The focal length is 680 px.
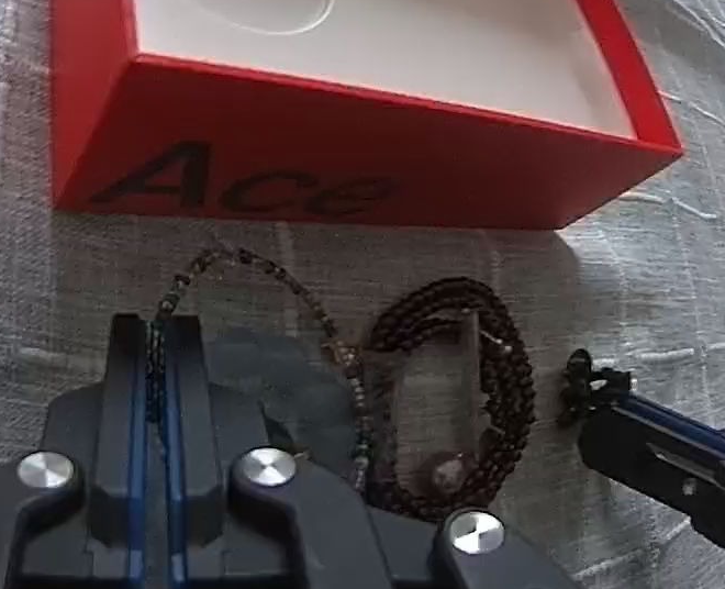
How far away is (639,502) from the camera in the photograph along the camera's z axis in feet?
0.736

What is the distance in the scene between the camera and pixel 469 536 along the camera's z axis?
75mm

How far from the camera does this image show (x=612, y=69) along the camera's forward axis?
0.213m

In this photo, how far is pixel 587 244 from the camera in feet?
0.793

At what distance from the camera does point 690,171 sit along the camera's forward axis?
33.1 centimetres

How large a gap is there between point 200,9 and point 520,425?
14.0 centimetres

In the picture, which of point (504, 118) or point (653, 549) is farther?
point (653, 549)

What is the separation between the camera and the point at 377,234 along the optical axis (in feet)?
0.604

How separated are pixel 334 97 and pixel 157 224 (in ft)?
0.185

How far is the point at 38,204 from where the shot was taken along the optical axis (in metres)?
0.133

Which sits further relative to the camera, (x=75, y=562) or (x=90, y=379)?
(x=90, y=379)

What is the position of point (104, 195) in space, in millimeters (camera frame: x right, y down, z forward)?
(-53, -20, 132)

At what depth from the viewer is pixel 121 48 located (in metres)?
0.094

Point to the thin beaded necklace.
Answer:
(269, 266)

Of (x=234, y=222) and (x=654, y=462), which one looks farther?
(x=654, y=462)

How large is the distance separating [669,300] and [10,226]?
255mm

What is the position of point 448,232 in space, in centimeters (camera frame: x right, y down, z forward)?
(2.6, -1.7, 20.0)

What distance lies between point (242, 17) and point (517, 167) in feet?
0.256
